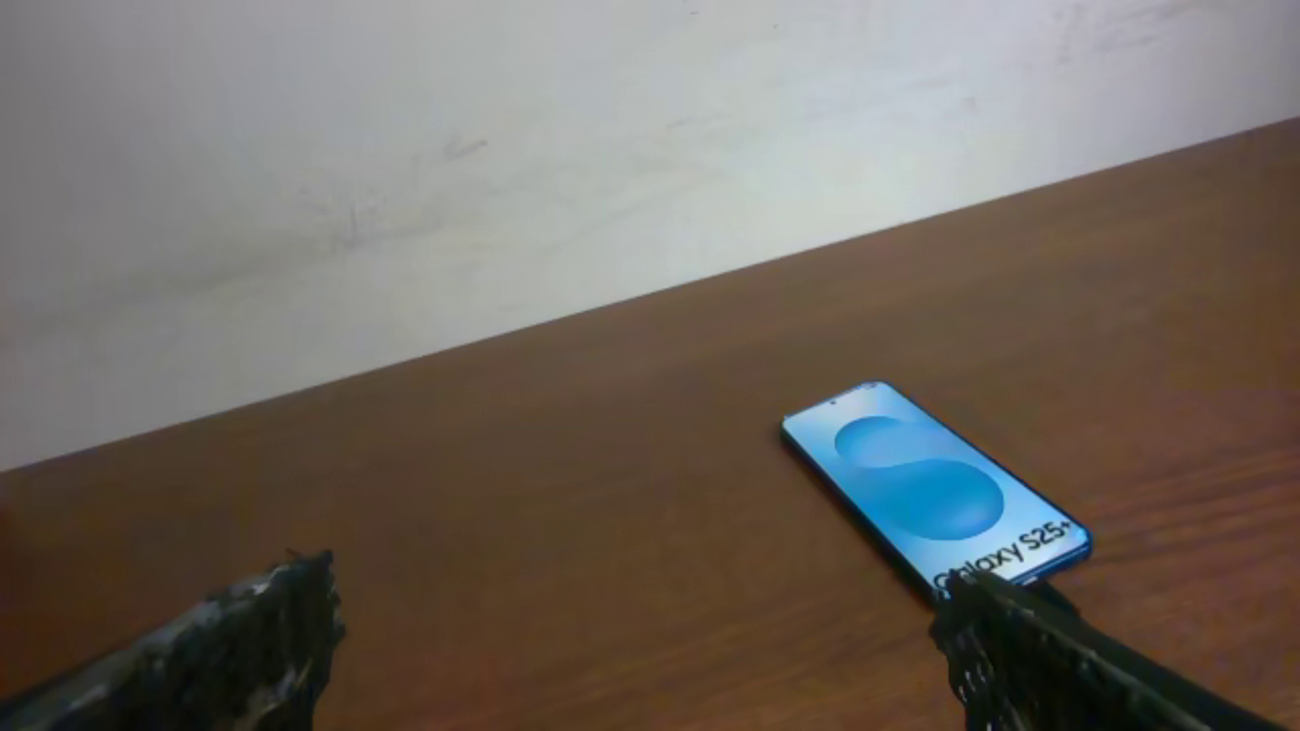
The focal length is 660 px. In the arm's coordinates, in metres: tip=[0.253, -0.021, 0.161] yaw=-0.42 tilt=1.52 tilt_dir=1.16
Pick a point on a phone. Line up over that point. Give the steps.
Phone: pixel (955, 514)
Going straight down, the gripper lands: below the picture
Gap right in the picture ≈ 0.108 m
Gap up in the picture ≈ 0.169 m
Picture right, in the arm's axes = (cos(yaw), sin(yaw)) = (cos(-0.42), sin(-0.42)) = (0.913, -0.408)
Picture up, in the arm's axes = (-sin(yaw), cos(yaw)) = (0.408, 0.913)
Move = gap right · picture right + gap up · picture up = 0.108 · (0.913, -0.408) + 0.169 · (0.408, 0.913) = (0.168, 0.110) m
Goal = tip + move = (0.253, -0.021) + (0.168, 0.110) = (0.421, 0.089) m
Length of the move = √(0.168² + 0.110²) = 0.201 m
Lined up to begin with (within 0.02 m)? 0.201 ≥ 0.02, so no
